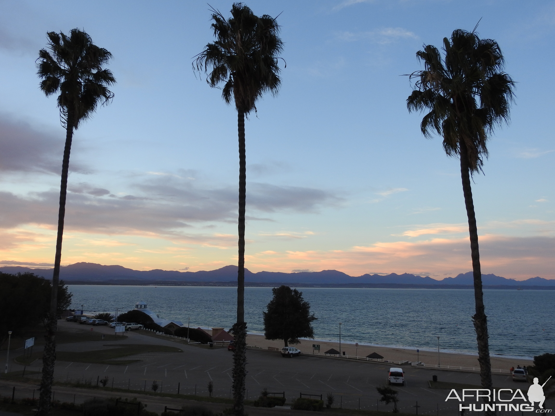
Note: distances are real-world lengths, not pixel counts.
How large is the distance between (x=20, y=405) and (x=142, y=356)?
25.9 metres

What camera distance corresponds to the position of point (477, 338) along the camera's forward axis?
1214 cm

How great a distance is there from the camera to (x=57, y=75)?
18.6m

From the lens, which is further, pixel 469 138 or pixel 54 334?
pixel 54 334

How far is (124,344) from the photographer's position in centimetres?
5506

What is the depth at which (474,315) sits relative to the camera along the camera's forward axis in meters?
12.7

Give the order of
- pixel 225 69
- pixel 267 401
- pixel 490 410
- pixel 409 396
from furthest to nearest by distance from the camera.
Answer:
pixel 409 396 → pixel 267 401 → pixel 225 69 → pixel 490 410

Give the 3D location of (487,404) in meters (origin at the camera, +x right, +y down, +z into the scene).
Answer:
(6.52, 6.10, 12.68)

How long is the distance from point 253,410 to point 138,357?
1128 inches

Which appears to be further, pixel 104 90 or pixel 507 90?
pixel 104 90

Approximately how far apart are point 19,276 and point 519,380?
60.5 metres

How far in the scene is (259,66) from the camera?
16.7 metres

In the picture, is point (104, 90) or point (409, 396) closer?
point (104, 90)

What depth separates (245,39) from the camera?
16578mm

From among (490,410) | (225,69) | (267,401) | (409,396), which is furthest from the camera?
(409,396)

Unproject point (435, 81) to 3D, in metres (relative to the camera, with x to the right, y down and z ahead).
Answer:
(5.66, -4.53, 14.66)

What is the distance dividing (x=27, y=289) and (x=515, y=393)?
180 feet

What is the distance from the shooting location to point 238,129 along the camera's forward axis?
16.7 meters

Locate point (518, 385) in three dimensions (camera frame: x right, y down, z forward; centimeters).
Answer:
(2010, 1484, 3419)

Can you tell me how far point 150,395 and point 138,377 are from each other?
31.0 feet

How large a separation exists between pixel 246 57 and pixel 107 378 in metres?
24.4

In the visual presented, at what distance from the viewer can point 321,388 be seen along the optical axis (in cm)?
3047

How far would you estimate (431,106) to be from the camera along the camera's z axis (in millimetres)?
15438
